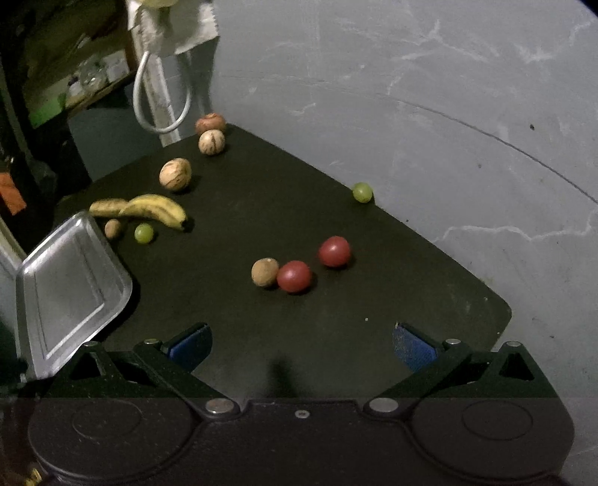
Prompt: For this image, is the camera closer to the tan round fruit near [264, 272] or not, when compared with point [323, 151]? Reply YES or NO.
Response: YES

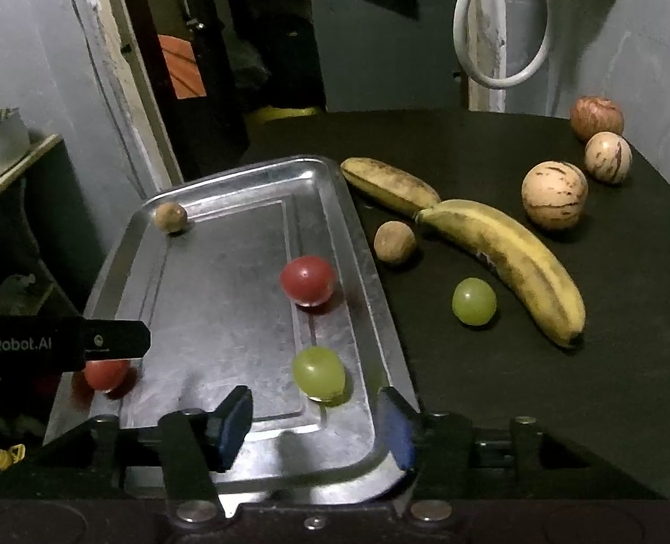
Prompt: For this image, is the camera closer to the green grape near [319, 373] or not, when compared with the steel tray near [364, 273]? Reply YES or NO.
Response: YES

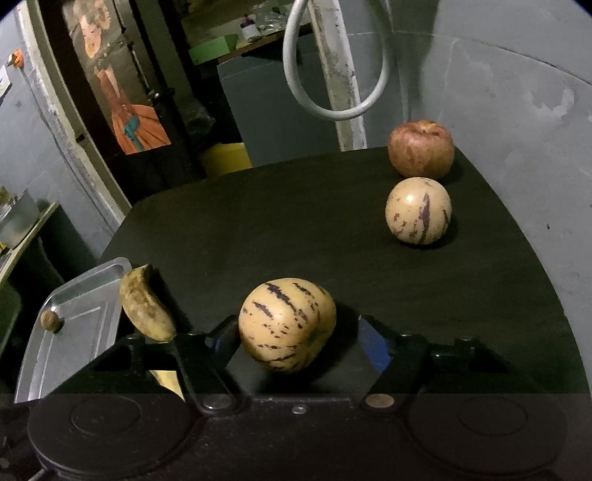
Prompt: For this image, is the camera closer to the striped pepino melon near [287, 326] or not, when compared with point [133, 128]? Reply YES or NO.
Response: YES

